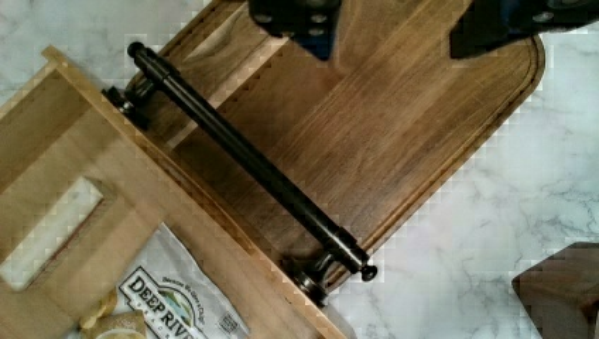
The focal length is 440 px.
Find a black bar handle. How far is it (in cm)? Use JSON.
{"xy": [338, 242], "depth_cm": 36.7}
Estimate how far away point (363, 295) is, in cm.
44.3
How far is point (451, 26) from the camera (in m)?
0.464
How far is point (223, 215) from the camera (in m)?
0.355
